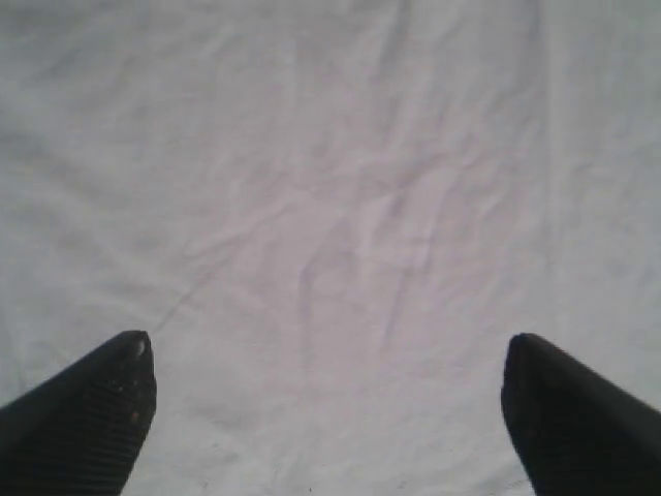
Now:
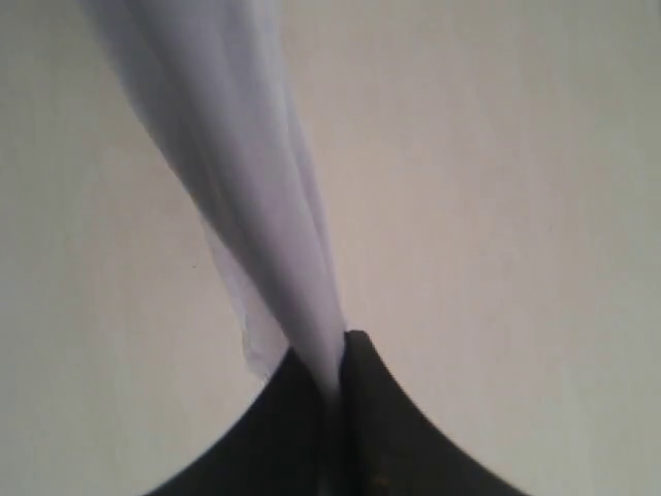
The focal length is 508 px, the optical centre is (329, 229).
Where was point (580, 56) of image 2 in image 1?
out of view
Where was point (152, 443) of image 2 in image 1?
out of view
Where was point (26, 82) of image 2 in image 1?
out of view
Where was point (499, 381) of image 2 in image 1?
out of view
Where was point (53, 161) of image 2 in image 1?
out of view
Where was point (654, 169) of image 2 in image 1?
out of view
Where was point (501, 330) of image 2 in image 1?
out of view
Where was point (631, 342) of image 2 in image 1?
out of view
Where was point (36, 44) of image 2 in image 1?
out of view
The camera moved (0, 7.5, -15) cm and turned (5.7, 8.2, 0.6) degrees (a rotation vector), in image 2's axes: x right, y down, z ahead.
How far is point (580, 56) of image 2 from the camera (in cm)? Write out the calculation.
Match in image 1: out of view, so can't triangulate
Depth: about 43.0 cm
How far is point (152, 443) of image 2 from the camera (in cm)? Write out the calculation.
Match in image 1: out of view, so can't triangulate
Depth: about 34.4 cm
